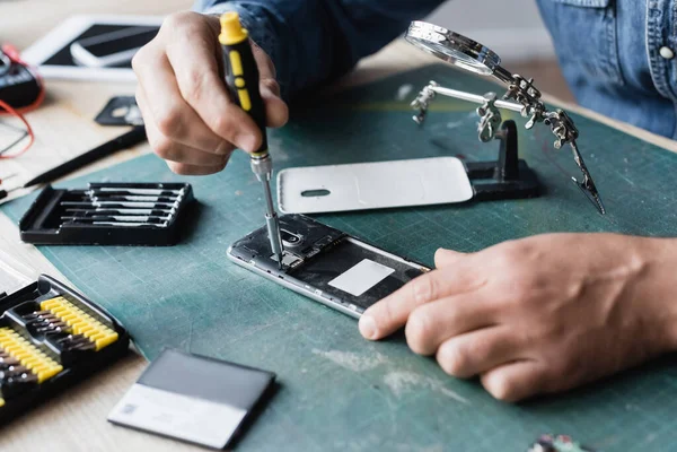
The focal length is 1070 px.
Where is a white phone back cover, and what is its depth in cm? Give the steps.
Position in the image: (372, 184)
Edge pixels: (278, 191), (467, 180)
Apparent span = sqrt((467 - 278)^2 + (191 - 180)^2) = 189 px
Physical span ≈ 14.6 cm
Distance = focal length * physical span / apparent span = 1070 * 14.6 / 189 = 82.7 cm
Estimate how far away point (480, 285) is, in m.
0.644
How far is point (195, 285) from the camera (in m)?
0.725
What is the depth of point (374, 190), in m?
0.816
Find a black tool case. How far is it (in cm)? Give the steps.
Position in the image: (105, 232)
Edge pixels: (19, 223), (188, 209)
Apparent span = sqrt((188 - 19)^2 + (223 - 209)^2) = 170 px
Physical span ≈ 12.2 cm
Distance = focal length * physical span / apparent span = 1070 * 12.2 / 170 = 76.8 cm
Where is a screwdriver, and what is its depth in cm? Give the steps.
Position in the image: (251, 105)
Edge pixels: (228, 12), (280, 266)
Apparent span = sqrt((280 - 228)^2 + (266 - 12)^2) = 259 px
Physical span ≈ 15.6 cm
Distance = focal length * physical span / apparent span = 1070 * 15.6 / 259 = 64.4 cm
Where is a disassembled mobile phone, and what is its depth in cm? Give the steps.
Position in the image: (325, 264)
Edge pixels: (233, 244), (427, 271)
Apparent span = sqrt((427 - 233)^2 + (271 - 244)^2) = 196 px
Physical span ≈ 13.1 cm
Distance = focal length * physical span / apparent span = 1070 * 13.1 / 196 = 71.5 cm
